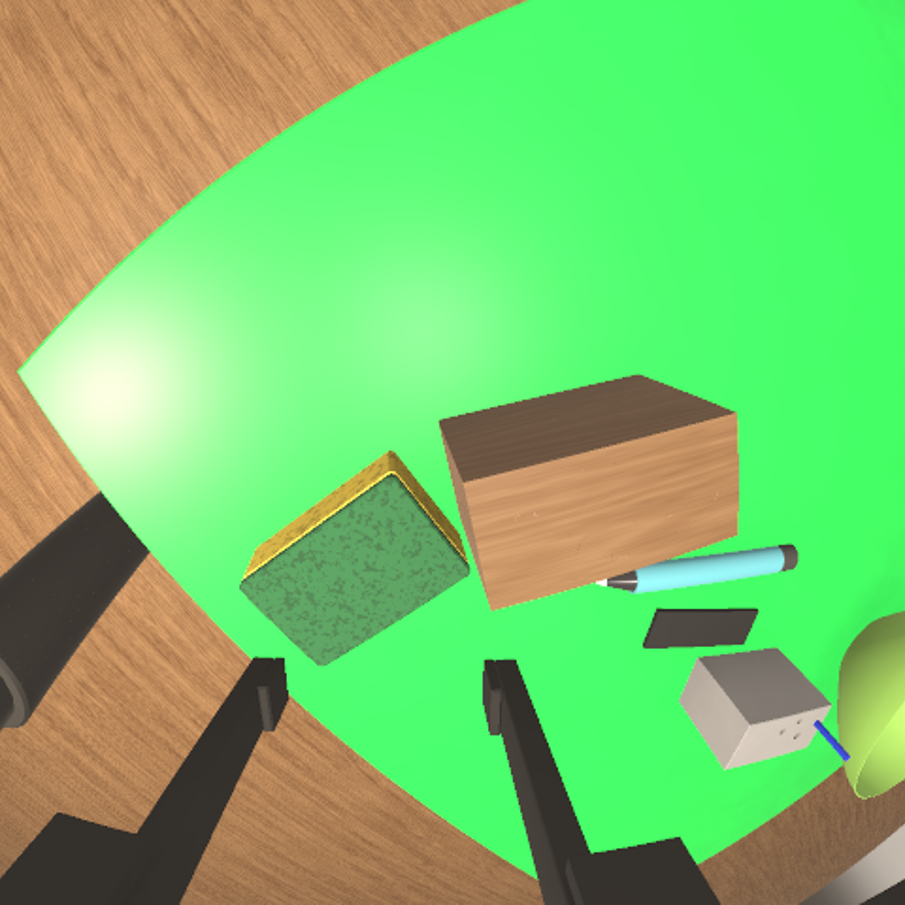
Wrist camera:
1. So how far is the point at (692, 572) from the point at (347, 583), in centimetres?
Approximately 19 cm.
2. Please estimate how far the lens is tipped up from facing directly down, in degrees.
Approximately 19°.
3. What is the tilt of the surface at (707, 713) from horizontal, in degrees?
Approximately 90°.
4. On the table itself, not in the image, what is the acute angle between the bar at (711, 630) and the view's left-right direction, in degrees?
Approximately 10°.
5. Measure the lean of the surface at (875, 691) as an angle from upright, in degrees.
Approximately 22°.
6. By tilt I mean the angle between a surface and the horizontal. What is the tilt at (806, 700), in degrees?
Approximately 89°.
